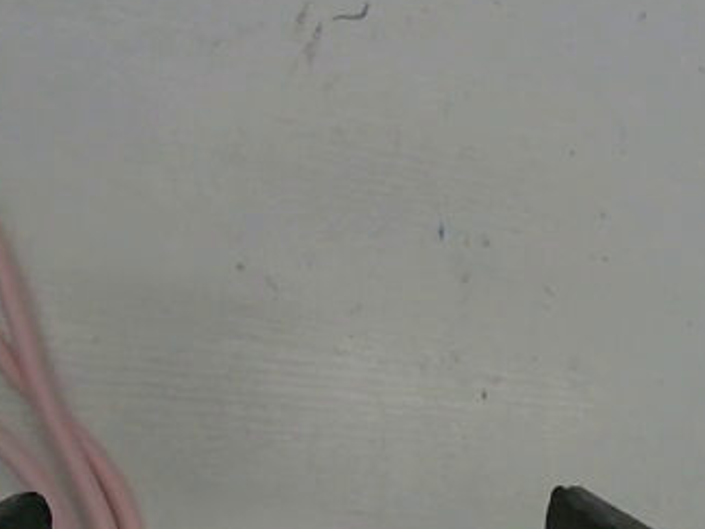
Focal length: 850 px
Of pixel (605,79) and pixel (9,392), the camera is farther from pixel (605,79).
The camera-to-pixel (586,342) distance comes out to 13.0 in.
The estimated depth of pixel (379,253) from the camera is 12.5 in.
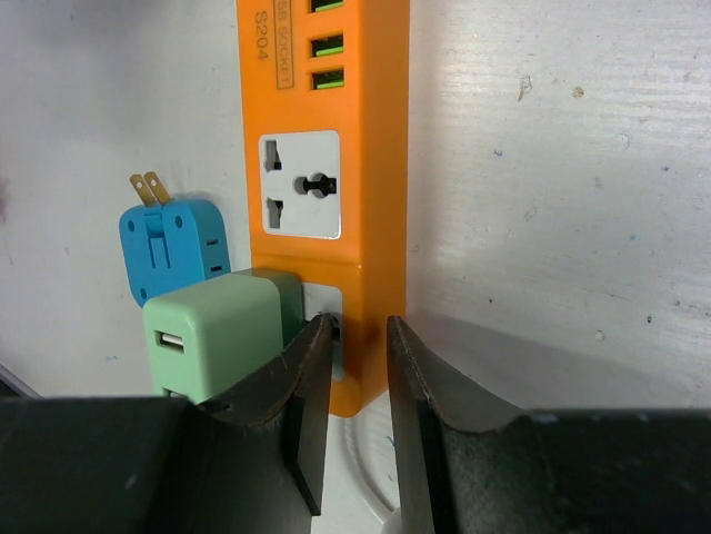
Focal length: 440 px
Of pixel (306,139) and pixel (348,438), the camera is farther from pixel (348,438).
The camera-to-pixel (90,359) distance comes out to 12.3 in.
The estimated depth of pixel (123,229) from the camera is 9.0 in.
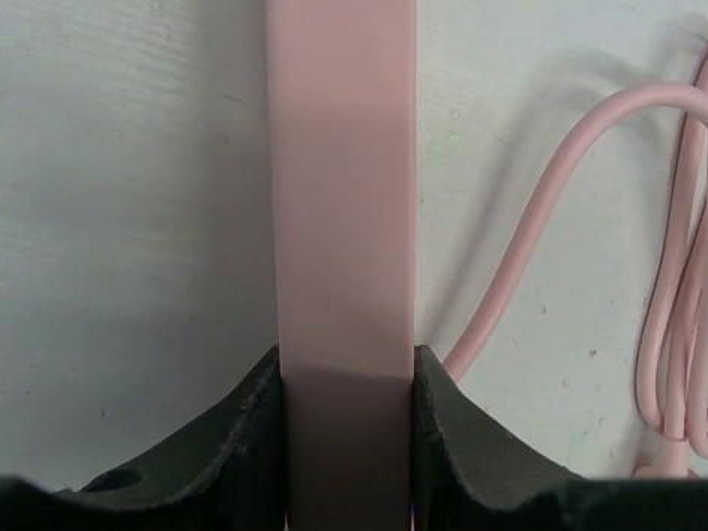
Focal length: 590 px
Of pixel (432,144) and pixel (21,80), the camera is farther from pixel (432,144).
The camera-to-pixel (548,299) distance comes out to 7.7 in.
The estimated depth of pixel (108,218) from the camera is 5.3 in.
